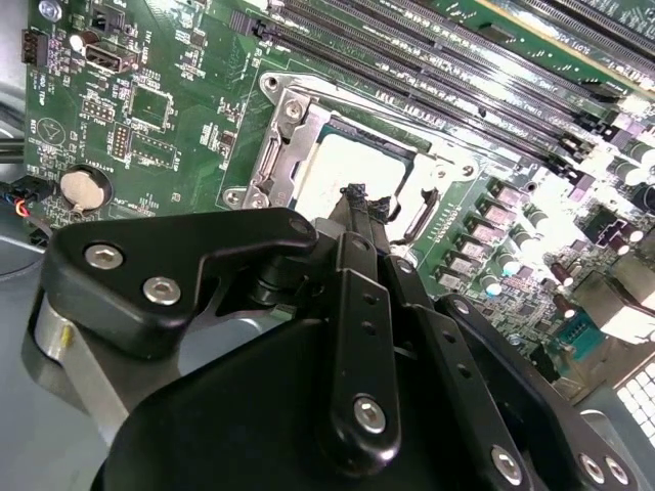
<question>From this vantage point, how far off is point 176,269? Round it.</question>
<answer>8 cm.</answer>
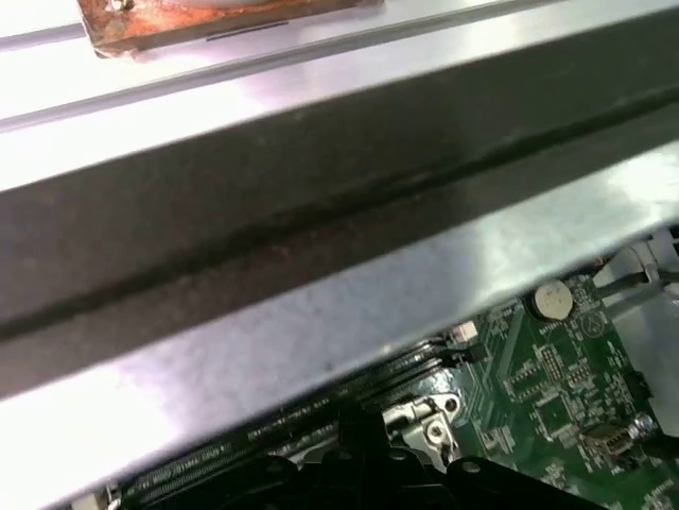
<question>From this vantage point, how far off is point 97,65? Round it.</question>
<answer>20 cm.</answer>
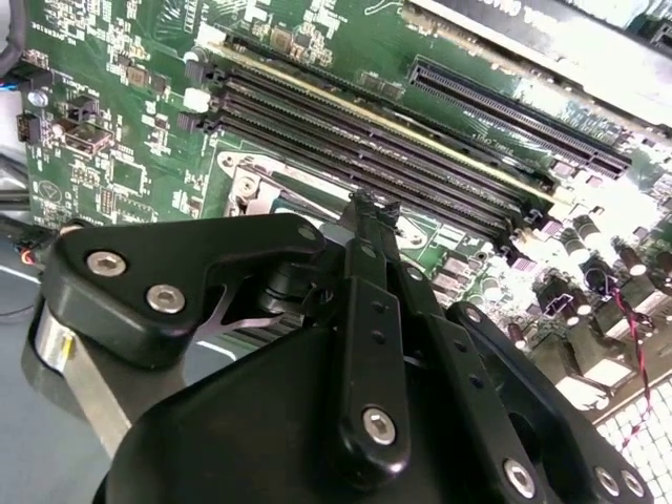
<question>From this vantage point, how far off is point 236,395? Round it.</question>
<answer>6 cm.</answer>
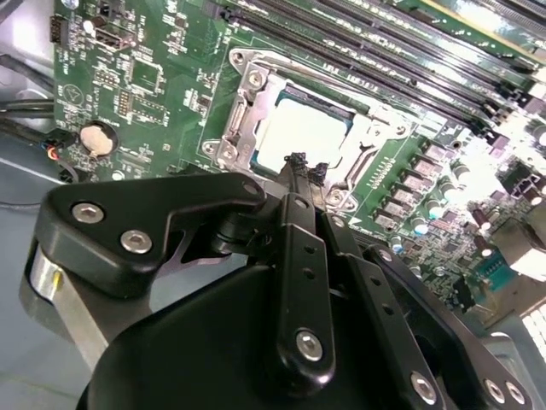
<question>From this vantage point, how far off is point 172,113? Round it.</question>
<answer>20 cm.</answer>
